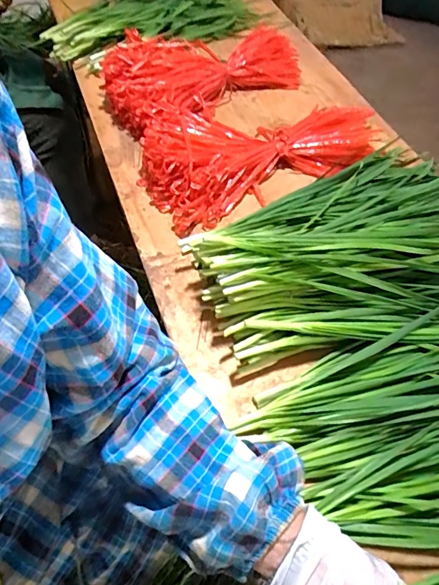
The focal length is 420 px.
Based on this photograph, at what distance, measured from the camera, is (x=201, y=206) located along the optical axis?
547 mm

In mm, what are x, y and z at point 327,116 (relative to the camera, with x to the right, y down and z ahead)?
(162, -264, 628)

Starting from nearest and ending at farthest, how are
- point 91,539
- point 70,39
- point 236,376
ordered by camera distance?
1. point 236,376
2. point 91,539
3. point 70,39

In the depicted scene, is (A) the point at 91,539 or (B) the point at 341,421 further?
(A) the point at 91,539

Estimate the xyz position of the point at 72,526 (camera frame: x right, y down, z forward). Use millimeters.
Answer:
(-176, 280, 502)

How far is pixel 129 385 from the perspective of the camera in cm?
31.0

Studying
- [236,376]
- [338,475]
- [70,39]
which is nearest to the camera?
[338,475]

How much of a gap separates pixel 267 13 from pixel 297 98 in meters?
0.240

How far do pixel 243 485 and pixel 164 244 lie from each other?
1.032ft

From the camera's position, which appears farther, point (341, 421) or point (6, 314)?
point (341, 421)

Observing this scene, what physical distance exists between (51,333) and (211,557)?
0.618 feet

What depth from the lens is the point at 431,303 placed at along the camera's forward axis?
0.455 m

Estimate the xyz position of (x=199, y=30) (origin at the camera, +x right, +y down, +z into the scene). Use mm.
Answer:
(-36, -489, 780)

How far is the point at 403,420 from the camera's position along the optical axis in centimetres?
40.0

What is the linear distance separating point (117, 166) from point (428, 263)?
42.6cm

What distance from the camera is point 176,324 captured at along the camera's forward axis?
467mm

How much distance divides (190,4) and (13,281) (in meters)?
0.807

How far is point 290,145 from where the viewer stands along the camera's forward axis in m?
0.595

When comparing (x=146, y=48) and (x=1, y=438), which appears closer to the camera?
(x=1, y=438)

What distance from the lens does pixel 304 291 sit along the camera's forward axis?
0.433m

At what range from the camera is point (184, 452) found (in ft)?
1.004

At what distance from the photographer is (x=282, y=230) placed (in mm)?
463

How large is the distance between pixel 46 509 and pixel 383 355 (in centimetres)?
37.6
